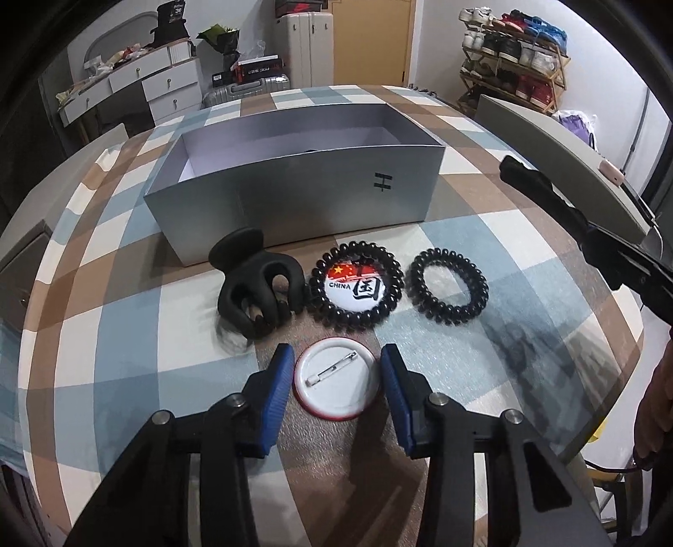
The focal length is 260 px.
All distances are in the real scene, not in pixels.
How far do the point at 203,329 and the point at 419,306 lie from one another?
12.6 centimetres

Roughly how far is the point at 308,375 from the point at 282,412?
30 millimetres

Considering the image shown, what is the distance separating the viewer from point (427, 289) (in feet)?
0.47

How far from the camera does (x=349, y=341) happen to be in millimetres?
127

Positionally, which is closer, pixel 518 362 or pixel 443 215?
pixel 518 362

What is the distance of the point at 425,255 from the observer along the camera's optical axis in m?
0.16

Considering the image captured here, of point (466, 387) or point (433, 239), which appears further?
point (433, 239)

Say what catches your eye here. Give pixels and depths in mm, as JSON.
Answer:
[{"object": "white pin badge", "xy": [336, 381], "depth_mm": 117}, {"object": "grey box", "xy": [294, 206], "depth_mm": 146}, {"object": "checked bench", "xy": [125, 336], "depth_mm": 128}]

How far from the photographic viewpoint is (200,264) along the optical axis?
0.526ft

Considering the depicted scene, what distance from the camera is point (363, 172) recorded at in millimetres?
138

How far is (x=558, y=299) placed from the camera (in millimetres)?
146

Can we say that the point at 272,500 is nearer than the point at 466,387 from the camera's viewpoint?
Yes

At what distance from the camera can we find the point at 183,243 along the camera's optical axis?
14.2cm

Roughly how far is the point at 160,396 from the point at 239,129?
20.1 centimetres

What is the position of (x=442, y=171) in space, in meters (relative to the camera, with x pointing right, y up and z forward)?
(0.108, 0.119, 0.232)

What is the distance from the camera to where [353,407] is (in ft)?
0.36

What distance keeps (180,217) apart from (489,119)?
1.850 feet

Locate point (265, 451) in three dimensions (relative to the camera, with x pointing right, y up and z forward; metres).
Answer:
(-0.021, -0.049, 0.064)
